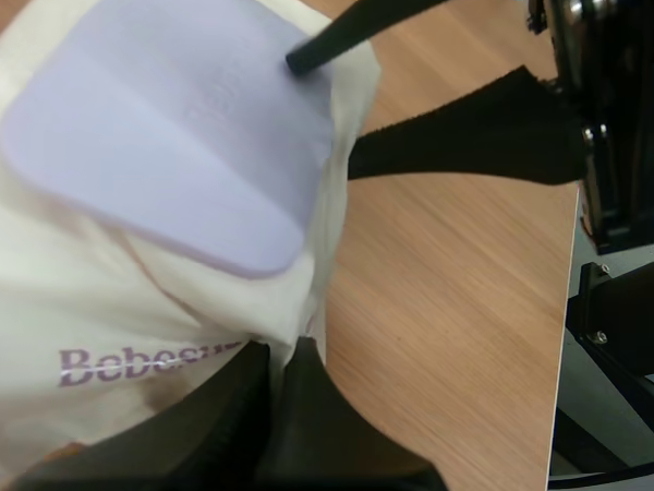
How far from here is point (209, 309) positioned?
10.3cm

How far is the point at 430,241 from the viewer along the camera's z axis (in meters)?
0.25

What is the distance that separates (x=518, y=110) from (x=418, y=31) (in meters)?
0.31

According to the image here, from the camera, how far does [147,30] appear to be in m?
0.12

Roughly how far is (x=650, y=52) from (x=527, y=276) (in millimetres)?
207

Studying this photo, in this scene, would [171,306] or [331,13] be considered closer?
[171,306]

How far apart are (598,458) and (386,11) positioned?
154.7cm

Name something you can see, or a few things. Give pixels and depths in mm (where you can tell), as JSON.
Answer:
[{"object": "lid", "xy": [171, 127], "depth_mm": 106}, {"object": "printed name", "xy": [140, 363]}]

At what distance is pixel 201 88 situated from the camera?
115 mm

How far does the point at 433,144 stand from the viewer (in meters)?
0.13

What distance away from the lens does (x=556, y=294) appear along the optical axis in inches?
11.42

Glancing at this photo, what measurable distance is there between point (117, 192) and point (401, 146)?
0.08 metres

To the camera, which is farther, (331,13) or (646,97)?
(331,13)

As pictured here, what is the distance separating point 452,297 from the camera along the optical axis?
0.24m

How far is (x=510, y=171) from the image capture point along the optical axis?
0.13 m

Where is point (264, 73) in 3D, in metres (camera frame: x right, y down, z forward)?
(-0.019, -0.053, 0.132)

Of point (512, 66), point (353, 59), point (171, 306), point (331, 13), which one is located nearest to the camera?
point (171, 306)

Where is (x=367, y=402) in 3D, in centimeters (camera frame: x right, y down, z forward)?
(1.8, 6.7, 18.2)
